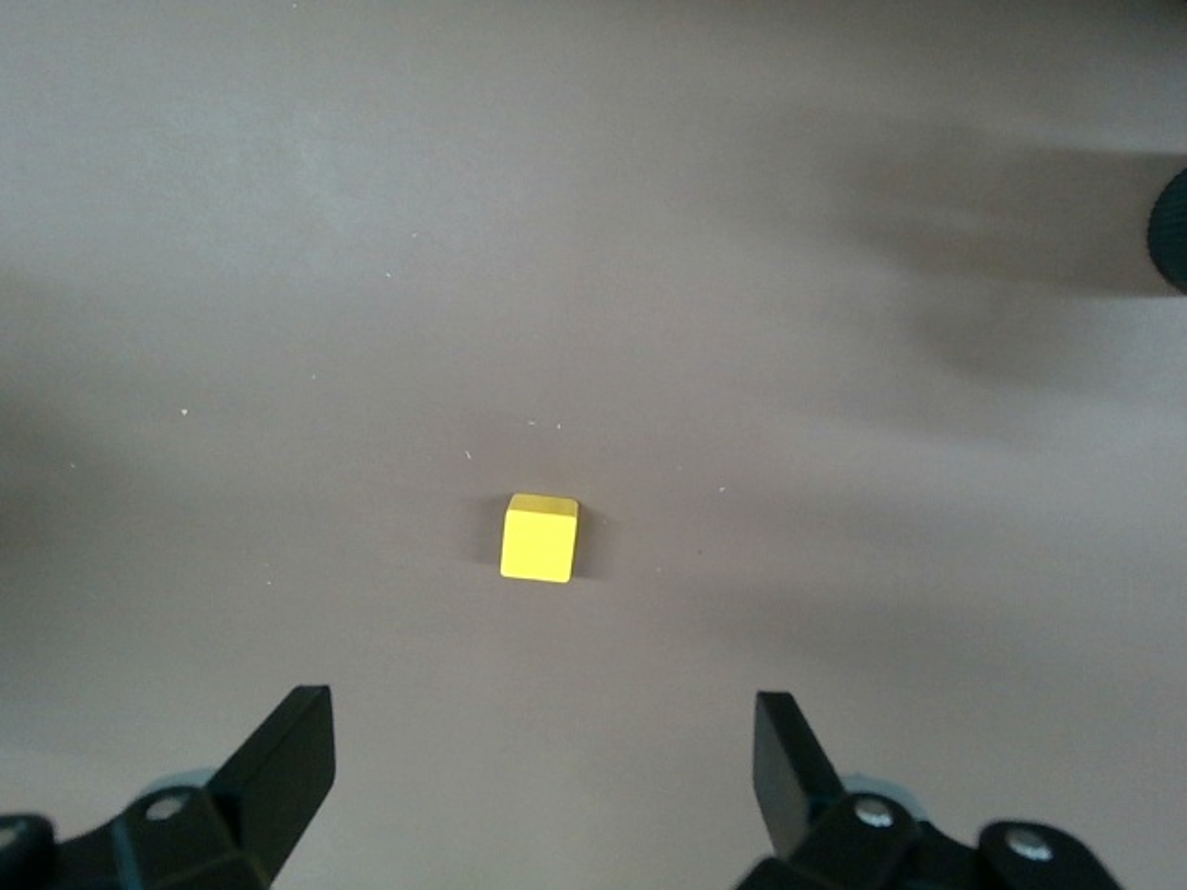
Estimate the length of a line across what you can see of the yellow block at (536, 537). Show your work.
Physical size ≈ 4.8 cm
Edges: (505, 534), (573, 541)
Apparent size = sqrt((573 - 505)^2 + (541 - 534)^2) = 68 px
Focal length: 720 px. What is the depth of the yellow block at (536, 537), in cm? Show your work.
Distance = focal length * physical size / apparent size = 720 * 4.8 / 68 = 50.8 cm
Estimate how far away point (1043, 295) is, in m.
0.509
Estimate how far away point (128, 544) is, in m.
0.566
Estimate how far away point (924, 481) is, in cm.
53.6
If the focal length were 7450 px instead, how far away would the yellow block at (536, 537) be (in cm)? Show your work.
Distance = focal length * physical size / apparent size = 7450 * 4.8 / 68 = 525.9 cm
